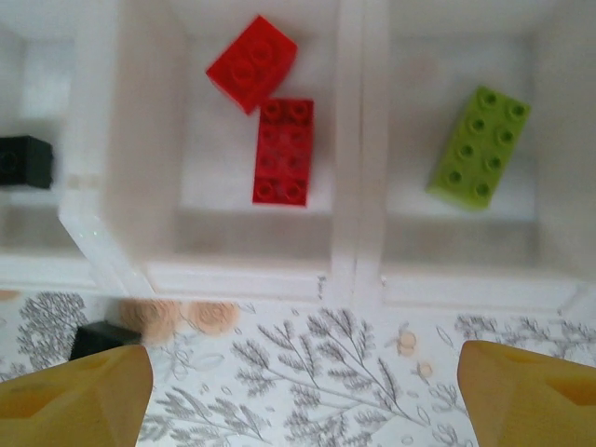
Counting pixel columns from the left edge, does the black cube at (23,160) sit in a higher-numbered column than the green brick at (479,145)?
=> no
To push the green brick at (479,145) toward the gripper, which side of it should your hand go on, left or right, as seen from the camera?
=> right
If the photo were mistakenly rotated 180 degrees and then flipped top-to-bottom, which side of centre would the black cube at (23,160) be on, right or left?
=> right
